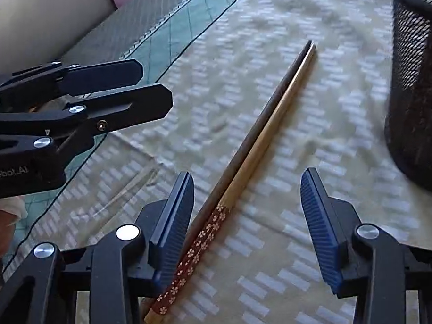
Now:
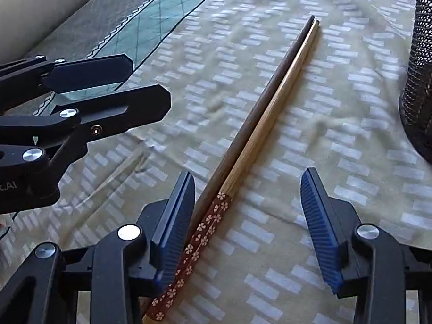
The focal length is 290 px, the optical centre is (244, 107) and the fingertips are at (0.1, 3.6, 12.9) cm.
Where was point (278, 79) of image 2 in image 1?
[276, 101]
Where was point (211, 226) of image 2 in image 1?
[211, 233]
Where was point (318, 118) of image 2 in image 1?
[309, 138]
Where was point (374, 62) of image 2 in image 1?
[364, 84]
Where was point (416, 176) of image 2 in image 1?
[394, 191]
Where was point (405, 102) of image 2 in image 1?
[389, 123]
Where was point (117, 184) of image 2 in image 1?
[130, 196]
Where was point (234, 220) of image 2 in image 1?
[230, 228]
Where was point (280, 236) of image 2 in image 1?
[269, 243]
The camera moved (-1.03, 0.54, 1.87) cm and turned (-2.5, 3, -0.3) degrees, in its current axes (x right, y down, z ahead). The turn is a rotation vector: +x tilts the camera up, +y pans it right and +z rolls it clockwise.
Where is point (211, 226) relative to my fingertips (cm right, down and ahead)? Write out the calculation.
Match in image 1: (211, 233)
Lens distortion: too large to triangulate
Depth by eye: about 12.5 cm
Right of the camera: about -1.5 cm
Down from the camera: about 5.5 cm
From the fingertips = (right, down, depth) - fingertips = (-1.5, 5.5, 12.5) - (0.1, 3.6, 12.9) = (-1.6, 1.9, -0.4) cm
If I closed now, would that point be between the fingertips? maybe
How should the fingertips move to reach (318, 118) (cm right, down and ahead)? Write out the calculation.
Match in image 1: (309, 138)
Lens distortion: small
Corrected for the turn = (309, 138) rotated by (2.5, -3, 0.3) degrees = (293, 125)
Parallax in x = 293 - 318 = -25 px
Pixels from centre = 293 - 244 = 49 px
Depth = (focal length * move right - pixels from centre * move ahead) / parallax = (290 * (-1.03) - 49 * 1.87) / (-25) = (-298.7 - 91.63) / (-25) = -390.33 / (-25) = 15.6 cm
Right of the camera = (x - centre x) * depth / focal length = (318 - 244) * 15.6 / 290 = 4.0 cm
Down from the camera = (y - centre y) * depth / focal length = (118 - 107) * 15.6 / 290 = 0.6 cm
From the fingertips = (right, down, depth) - fingertips = (4.0, 0.6, 15.6) - (0.1, 3.6, 12.9) = (3.9, -3.0, 2.7) cm
If I closed now, would that point be between the fingertips? no
